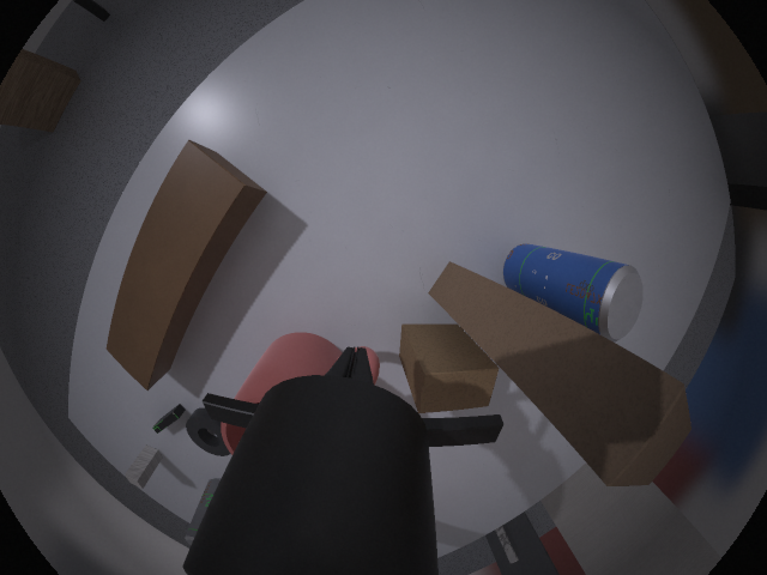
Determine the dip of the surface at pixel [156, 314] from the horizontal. 0 deg
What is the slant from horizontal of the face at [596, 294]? 90 deg
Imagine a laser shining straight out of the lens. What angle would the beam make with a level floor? 75 deg
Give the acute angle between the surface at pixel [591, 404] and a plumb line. 0 deg
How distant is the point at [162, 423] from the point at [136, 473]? 12.8 centimetres
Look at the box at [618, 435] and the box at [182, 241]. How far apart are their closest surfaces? 17.2 centimetres
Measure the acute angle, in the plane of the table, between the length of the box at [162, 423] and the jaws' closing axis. 35 deg
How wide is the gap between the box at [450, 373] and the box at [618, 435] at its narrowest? 0.9 centimetres
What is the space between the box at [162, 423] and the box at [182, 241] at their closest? 5.1 centimetres
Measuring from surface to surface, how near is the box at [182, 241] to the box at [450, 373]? 17.1 centimetres
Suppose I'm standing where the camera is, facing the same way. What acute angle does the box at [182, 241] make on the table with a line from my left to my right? 50 deg
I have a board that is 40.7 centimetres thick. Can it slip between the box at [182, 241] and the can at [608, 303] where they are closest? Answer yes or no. no
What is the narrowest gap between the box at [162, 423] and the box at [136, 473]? 8.0 centimetres
